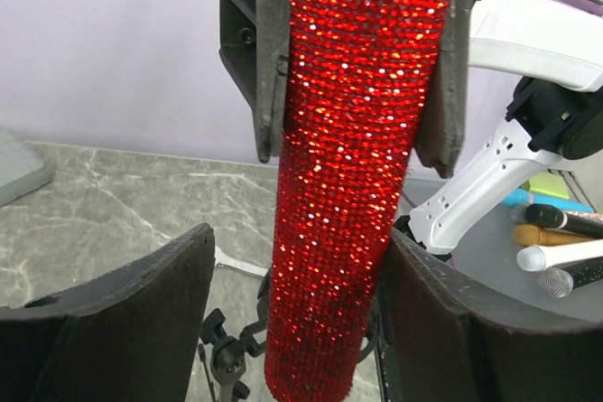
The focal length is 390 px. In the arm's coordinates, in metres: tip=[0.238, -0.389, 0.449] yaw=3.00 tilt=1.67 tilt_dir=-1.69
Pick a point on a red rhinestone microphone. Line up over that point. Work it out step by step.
Red rhinestone microphone: at (366, 11)
Where the gripper would land: below the image
Gap right in the image ≈ 0.001 m
Gap up in the image ≈ -0.010 m (as if seen from straight overhead; perspective puts the point's pixel above the landing spot)
Image right, in the arm's axes = (cos(yaw), sin(yaw)) = (cos(3.00), sin(3.00)) = (-0.990, 0.141)
Image up, in the arm's axes = (-sin(yaw), cos(yaw)) = (-0.141, -0.990)
Move = gap right × image right + gap up × image up = 0.001 × (-0.990, 0.141) + (-0.010) × (-0.141, -0.990) = (0.000, 0.010) m
Goal = tip + move = (0.238, -0.389) + (0.000, 0.010) = (0.238, -0.379) m
Length of the move = √(0.000² + 0.010²) = 0.010 m
Lined up to begin with (within 0.02 m)? 0.010 < 0.02, so yes
